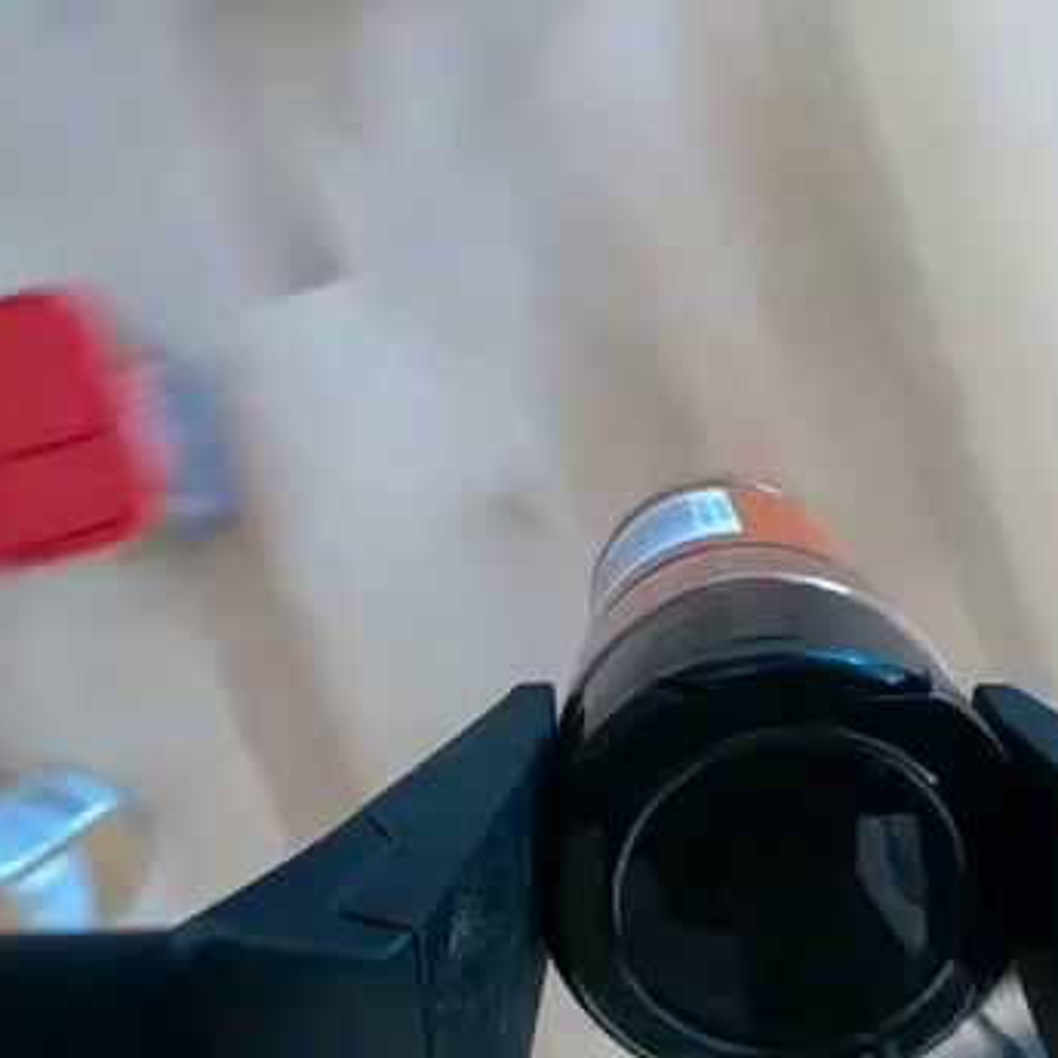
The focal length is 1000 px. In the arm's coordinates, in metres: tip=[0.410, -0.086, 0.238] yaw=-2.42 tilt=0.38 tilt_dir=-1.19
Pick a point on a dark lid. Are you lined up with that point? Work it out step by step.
Dark lid: pixel (767, 831)
Going straight down, the gripper lands at: (768, 727)
Error right in the picture ≈ -0.005 m
Error up in the picture ≈ -0.005 m
Picture right, in the arm's axes = (cos(yaw), sin(yaw)) = (cos(-2.42), sin(-2.42)) = (-0.751, -0.661)
Picture up, in the arm's axes = (-sin(yaw), cos(yaw)) = (0.661, -0.751)
Move = error right · picture right + error up · picture up = -0.005 · (-0.751, -0.661) + (-0.005) · (0.661, -0.751) = (0.000, 0.007) m
New position = tip + move = (0.410, -0.086) + (0.000, 0.007) = (0.410, -0.079) m
Distance to move = √(0.000² + 0.007²) = 0.007 m
Lined up (within 0.02 m)? 0.007 < 0.02, so yes
